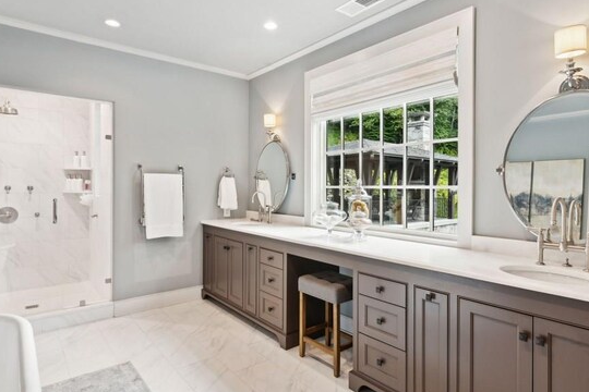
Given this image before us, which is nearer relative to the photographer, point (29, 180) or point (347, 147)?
point (347, 147)

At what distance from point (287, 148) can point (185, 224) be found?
145 cm

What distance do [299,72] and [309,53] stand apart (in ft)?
0.70

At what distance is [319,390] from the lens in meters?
2.28

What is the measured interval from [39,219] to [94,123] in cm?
133

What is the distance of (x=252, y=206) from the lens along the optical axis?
4.37 m

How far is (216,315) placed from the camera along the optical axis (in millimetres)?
3613

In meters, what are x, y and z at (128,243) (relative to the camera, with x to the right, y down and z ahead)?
(-1.72, 0.49, 3.66)

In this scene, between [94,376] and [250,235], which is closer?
[94,376]

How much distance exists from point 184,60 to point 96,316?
2810 mm

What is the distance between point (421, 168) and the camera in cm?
275

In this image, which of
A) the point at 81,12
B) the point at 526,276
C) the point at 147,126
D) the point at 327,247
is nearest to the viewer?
the point at 526,276

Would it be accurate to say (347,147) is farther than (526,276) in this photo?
Yes

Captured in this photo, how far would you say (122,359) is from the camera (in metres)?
2.70

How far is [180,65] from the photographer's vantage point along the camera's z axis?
3934 mm

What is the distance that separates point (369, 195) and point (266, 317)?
55.4 inches

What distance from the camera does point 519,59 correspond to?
2008 millimetres

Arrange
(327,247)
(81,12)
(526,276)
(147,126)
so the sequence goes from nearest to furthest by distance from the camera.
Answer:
(526,276), (327,247), (81,12), (147,126)

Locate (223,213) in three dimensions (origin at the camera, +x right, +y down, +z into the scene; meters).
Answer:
(-0.87, 0.22, 4.30)

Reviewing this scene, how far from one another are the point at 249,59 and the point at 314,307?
266 cm

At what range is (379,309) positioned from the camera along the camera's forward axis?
6.95 ft

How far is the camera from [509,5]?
2046 millimetres

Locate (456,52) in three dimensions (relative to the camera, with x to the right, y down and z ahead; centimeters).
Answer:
(108, -96, 231)
